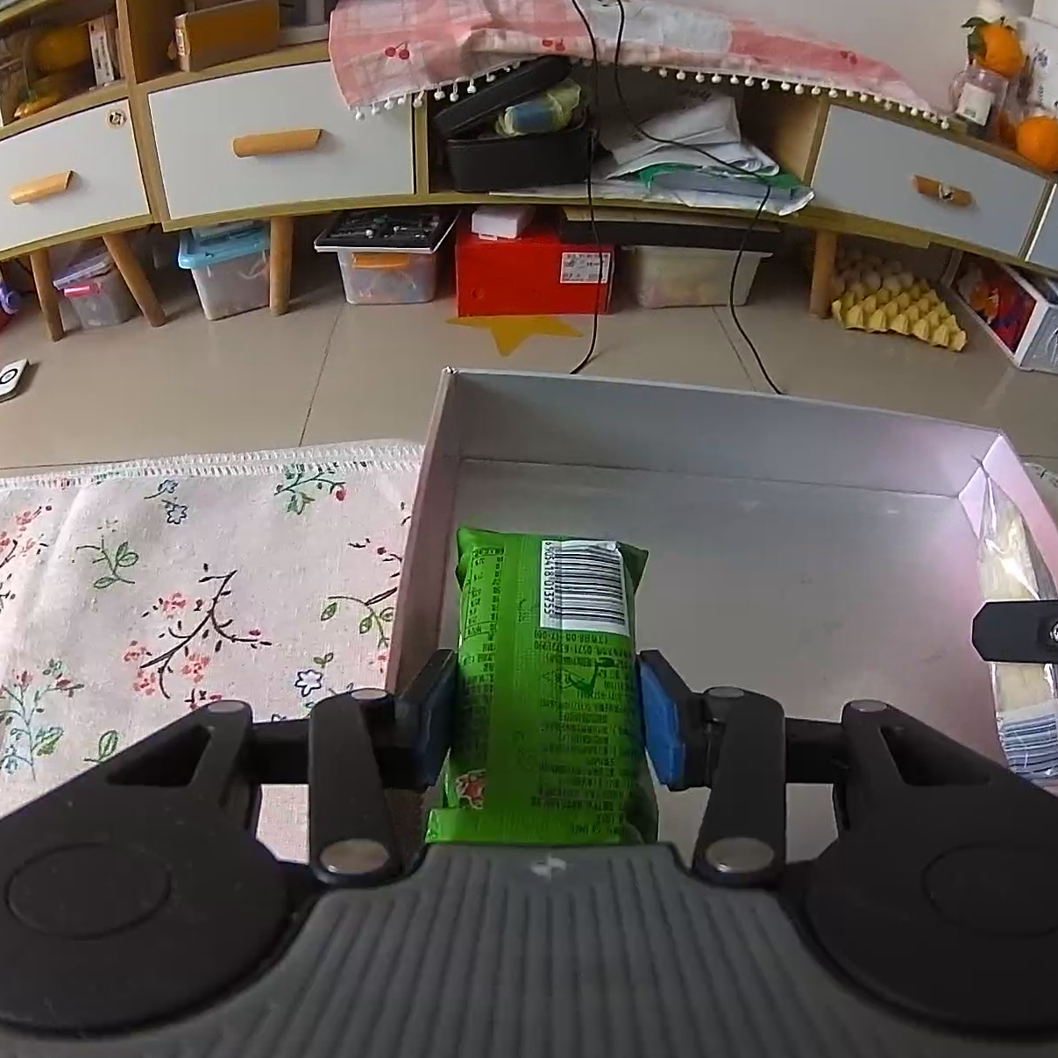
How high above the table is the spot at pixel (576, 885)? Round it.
12 centimetres
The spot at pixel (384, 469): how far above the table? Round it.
0 centimetres
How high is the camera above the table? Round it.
19 centimetres
